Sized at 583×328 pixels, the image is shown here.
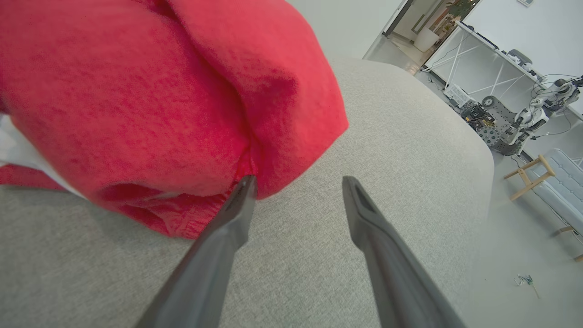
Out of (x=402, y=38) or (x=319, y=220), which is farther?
(x=402, y=38)

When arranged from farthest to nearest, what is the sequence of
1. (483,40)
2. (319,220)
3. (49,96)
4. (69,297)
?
(483,40) → (319,220) → (69,297) → (49,96)

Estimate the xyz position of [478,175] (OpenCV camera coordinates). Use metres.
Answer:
(0.391, 0.026, 0.456)

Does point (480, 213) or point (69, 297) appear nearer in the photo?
point (69, 297)

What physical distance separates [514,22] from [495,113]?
133.3cm

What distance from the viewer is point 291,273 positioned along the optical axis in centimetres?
15.2

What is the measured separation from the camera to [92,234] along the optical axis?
124 mm

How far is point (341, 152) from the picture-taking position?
26.0 cm

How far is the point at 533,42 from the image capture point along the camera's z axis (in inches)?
91.58

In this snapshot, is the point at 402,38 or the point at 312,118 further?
the point at 402,38

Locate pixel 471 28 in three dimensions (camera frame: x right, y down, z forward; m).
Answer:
(2.271, -1.706, 2.705)

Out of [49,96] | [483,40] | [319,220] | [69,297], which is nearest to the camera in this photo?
[49,96]

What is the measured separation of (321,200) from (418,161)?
0.718ft

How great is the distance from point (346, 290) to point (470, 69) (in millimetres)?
3752

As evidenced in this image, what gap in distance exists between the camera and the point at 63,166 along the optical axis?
0.253 ft

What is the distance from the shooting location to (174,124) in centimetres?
8.8

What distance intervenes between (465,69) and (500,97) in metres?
0.56

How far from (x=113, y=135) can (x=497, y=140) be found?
2.67 m

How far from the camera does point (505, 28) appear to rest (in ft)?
8.12

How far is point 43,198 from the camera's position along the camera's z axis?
126mm

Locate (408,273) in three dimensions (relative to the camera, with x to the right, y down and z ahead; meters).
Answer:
(0.032, 0.030, 0.060)

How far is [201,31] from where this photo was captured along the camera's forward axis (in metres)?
0.08

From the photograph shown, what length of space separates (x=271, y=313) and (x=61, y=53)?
0.16 metres
